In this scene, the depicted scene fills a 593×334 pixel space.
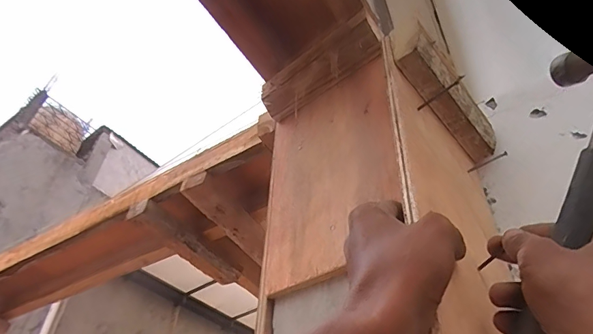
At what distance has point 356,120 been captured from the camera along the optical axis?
1.569 ft

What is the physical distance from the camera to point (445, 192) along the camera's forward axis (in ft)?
1.16

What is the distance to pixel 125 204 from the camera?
902mm

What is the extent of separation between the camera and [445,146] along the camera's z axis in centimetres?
42.3

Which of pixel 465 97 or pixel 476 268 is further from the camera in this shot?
pixel 465 97

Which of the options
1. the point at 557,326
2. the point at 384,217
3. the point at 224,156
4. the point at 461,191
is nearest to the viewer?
the point at 557,326

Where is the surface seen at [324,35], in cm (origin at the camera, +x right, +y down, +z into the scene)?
(3.9, -18.3, 57.5)

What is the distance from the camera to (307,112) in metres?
0.56

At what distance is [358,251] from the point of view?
251 millimetres

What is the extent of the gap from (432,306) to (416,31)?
29.1 centimetres

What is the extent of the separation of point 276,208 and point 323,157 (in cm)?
8.2

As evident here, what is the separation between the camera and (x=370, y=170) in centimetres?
41.6

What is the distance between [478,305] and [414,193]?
8.7 centimetres

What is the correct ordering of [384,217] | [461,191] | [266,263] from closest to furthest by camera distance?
[384,217]
[461,191]
[266,263]

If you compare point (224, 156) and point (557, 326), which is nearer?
point (557, 326)

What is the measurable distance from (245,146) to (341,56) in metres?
0.29

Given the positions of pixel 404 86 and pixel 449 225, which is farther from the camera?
pixel 404 86

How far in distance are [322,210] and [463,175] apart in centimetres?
15.1

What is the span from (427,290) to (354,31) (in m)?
0.39

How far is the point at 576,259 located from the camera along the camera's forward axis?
22.4 cm

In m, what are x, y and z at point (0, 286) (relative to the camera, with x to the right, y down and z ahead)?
(-0.882, 0.356, 1.226)

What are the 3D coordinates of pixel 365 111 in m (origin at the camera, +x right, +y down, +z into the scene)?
(0.080, -0.064, 0.474)

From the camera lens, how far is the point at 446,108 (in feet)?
1.48
